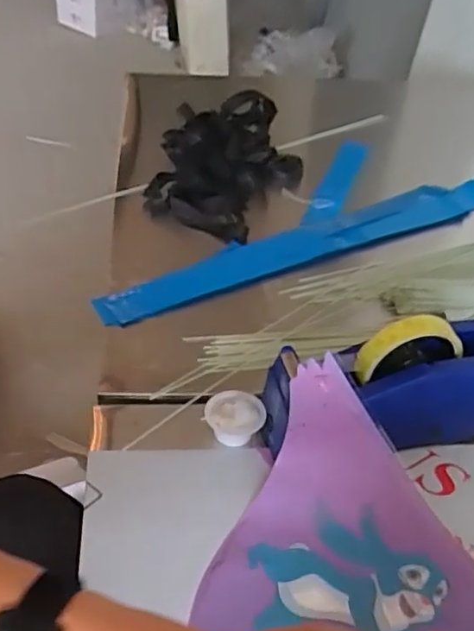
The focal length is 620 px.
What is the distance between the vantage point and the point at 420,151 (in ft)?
4.261

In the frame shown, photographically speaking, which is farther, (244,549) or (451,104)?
(451,104)

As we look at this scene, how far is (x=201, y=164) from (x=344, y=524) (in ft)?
1.863

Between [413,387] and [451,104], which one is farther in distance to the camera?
[451,104]

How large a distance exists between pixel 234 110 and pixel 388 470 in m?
0.601

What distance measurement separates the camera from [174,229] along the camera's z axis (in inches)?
33.96

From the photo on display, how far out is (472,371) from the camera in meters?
0.517

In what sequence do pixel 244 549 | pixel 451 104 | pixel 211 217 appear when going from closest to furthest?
1. pixel 244 549
2. pixel 211 217
3. pixel 451 104

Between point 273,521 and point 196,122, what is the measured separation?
595 mm

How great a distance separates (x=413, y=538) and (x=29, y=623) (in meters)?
0.331

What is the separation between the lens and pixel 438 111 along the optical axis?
1.275 m

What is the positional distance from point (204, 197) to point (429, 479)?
479mm

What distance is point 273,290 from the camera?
0.738 meters

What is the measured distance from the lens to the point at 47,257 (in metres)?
1.498

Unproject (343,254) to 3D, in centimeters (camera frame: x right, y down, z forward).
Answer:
(13.0, -6.9, 81.1)

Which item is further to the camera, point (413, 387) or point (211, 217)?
point (211, 217)

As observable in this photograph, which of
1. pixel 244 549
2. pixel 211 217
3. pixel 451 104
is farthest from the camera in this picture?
pixel 451 104

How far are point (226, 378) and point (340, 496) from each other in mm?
178

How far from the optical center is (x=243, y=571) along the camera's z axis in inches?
18.21

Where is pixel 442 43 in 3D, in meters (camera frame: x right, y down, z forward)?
(0.493, -0.639, 1.694)

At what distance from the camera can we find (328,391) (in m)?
0.513

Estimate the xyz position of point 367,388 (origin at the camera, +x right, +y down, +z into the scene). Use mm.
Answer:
(109, 65, 527)

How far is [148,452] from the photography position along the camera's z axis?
0.547 meters
